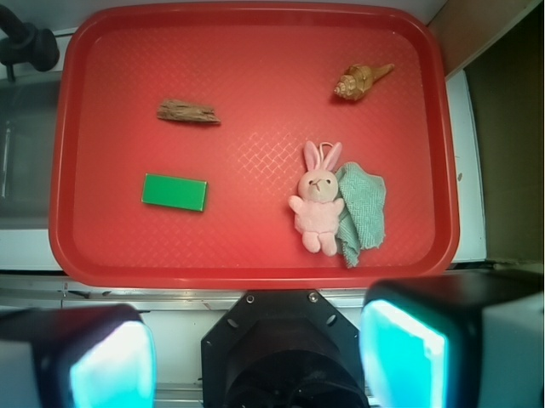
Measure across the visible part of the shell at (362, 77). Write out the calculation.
True span ≈ 2.9 cm
Opposite edges: (352, 66), (371, 87)
Apparent span = √((371 - 352)² + (87 - 66)²) = 28 px
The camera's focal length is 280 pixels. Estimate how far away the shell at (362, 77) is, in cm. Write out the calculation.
Distance from the camera = focal length × true span / apparent span = 280 × 2.9 / 28 = 29.0 cm
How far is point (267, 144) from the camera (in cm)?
29.1
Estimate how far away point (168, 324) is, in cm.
27.8
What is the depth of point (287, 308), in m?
0.257
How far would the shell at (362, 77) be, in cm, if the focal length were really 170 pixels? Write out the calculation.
Distance from the camera = focal length × true span / apparent span = 170 × 2.9 / 28 = 17.6 cm
